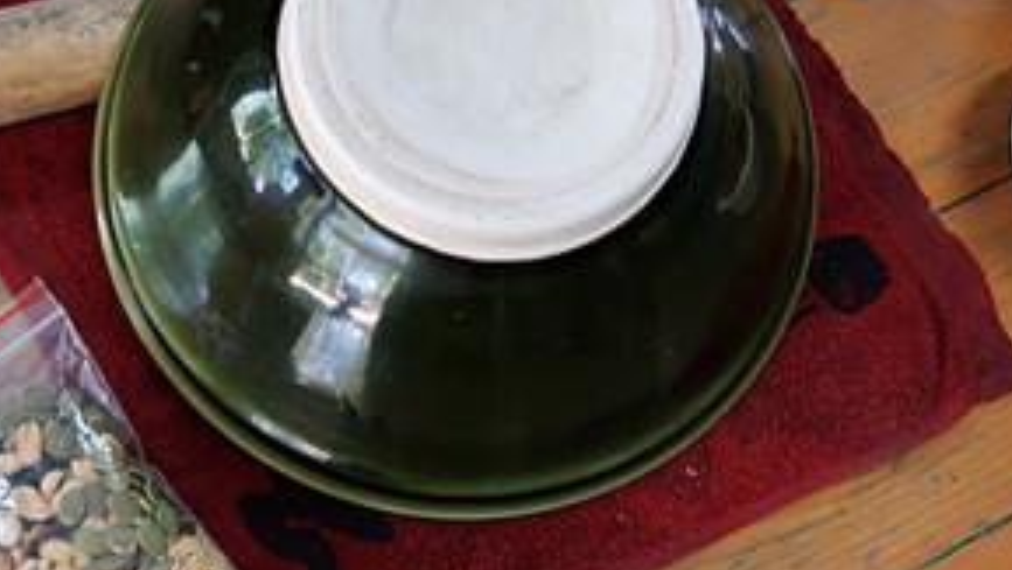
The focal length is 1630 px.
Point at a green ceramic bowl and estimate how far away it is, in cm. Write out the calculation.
Location: (404, 312)
Opposite edges: (96, 166), (782, 326)
Apparent size = sqrt((782 - 96)**2 + (326 - 166)**2) = 704 px
Real size ~ 22.2 cm
Depth = focal length * real size / apparent size = 1630 * 22.2 / 704 = 51.4 cm
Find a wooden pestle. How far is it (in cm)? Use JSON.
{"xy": [92, 19], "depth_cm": 62.5}
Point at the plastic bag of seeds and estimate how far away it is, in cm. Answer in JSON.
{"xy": [36, 557], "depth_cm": 53.5}
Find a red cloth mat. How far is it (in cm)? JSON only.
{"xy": [537, 568], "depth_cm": 58.5}
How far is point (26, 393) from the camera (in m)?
0.563
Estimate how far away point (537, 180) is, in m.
0.453
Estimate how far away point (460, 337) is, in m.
0.481
